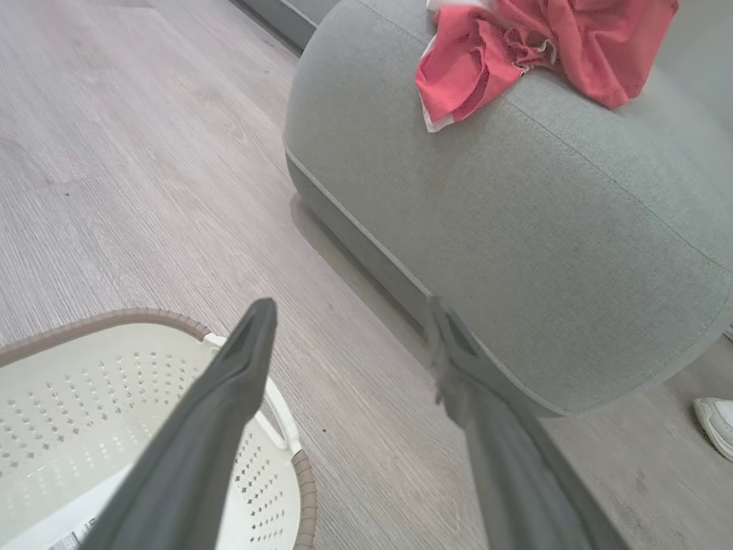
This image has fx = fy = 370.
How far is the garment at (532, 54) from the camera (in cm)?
36.7
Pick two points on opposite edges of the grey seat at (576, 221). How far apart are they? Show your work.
Actual size ≈ 55.0 cm
Edge pixels: (312, 38), (725, 325)
Size in pixels = √((725 − 312)² + (325 − 38)²) = 503 px
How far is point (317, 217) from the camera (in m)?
0.67
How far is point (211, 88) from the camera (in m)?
0.83
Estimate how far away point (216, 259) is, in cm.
54.3
